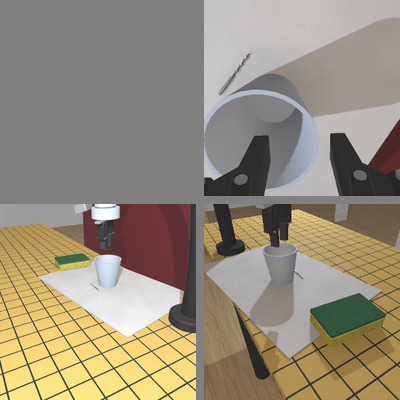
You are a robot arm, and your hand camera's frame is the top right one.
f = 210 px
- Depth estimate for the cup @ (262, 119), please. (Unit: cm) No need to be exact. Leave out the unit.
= 22
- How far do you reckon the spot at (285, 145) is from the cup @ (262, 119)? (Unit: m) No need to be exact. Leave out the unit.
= 0.05
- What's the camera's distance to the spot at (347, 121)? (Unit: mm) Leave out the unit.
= 227
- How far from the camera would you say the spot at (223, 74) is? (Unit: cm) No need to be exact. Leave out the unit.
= 20
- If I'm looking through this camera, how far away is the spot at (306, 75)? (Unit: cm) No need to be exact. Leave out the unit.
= 21
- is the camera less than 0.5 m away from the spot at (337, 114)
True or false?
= true
